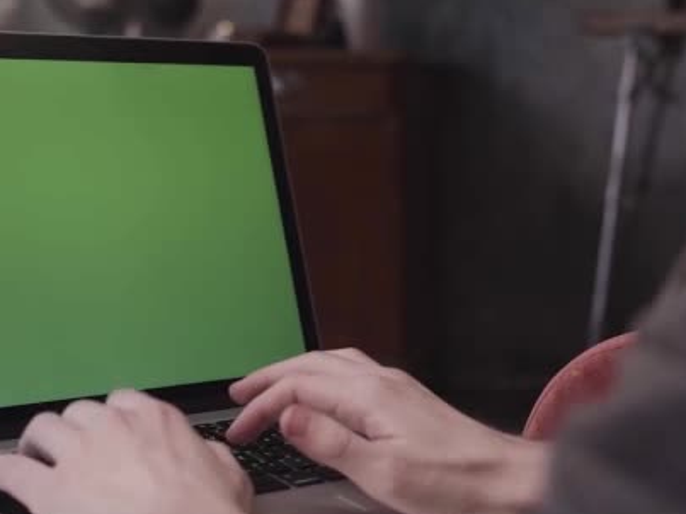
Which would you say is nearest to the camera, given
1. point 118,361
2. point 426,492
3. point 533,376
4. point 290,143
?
point 426,492

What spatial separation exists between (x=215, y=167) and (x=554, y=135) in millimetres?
2107

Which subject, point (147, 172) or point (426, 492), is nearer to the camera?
point (426, 492)

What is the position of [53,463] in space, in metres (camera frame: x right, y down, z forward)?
(-0.16, 0.11, 0.64)

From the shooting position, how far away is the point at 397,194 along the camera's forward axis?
8.87 ft

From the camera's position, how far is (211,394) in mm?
892

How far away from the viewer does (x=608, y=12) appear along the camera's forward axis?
279cm

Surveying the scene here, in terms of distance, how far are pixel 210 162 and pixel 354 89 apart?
1.72 meters

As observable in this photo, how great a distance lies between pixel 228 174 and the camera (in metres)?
0.94

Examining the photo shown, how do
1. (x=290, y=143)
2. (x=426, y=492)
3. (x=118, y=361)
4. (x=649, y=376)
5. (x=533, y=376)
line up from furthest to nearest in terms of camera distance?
(x=533, y=376)
(x=290, y=143)
(x=118, y=361)
(x=426, y=492)
(x=649, y=376)

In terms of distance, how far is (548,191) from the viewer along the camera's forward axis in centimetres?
296

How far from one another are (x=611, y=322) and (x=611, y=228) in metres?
0.45

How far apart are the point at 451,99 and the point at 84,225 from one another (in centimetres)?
224

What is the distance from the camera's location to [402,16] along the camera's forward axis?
10.0 ft

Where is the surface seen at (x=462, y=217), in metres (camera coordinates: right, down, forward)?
(0.31, -0.10, 3.05)

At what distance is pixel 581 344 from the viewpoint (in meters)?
2.98

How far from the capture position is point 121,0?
2.78 meters

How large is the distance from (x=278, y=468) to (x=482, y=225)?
231 centimetres

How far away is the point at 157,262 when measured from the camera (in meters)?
0.89

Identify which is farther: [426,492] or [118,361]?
[118,361]

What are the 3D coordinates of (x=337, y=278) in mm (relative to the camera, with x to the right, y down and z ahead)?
(-11, 48, 2664)

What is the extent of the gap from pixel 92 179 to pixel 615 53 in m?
2.16
